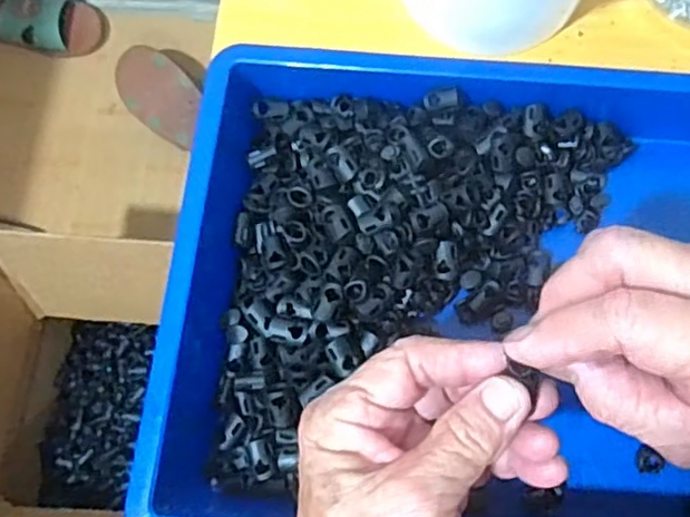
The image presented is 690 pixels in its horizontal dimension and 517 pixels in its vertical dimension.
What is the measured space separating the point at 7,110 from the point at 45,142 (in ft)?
0.232

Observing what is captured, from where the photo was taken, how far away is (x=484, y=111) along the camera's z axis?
1.211ft

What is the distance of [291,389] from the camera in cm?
35.6

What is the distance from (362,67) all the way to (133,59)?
27.97 inches

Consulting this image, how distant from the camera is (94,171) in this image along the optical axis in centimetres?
104.0

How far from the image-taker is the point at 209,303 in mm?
389

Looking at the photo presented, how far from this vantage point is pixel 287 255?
14.68 inches

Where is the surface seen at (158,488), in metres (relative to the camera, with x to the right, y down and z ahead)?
(-0.081, 0.104, 0.338)

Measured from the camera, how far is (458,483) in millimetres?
244

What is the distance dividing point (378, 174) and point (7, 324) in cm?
57.8

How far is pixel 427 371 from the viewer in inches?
10.67

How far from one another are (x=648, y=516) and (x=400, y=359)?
0.584ft

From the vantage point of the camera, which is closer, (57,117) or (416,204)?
(416,204)

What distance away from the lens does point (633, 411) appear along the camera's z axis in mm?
229

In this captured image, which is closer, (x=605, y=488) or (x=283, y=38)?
(x=605, y=488)

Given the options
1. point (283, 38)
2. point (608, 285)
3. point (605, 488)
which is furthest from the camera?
point (283, 38)

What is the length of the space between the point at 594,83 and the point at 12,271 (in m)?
0.651

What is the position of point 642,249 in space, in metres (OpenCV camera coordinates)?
(0.101, -0.003, 0.217)

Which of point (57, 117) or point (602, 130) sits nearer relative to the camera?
point (602, 130)

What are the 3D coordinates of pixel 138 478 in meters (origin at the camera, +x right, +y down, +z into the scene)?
(-0.089, 0.098, 0.335)

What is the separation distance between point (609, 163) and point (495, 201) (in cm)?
8.5

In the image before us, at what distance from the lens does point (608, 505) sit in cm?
34.7

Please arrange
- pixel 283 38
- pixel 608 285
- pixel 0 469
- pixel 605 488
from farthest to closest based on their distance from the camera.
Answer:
pixel 0 469 → pixel 283 38 → pixel 605 488 → pixel 608 285
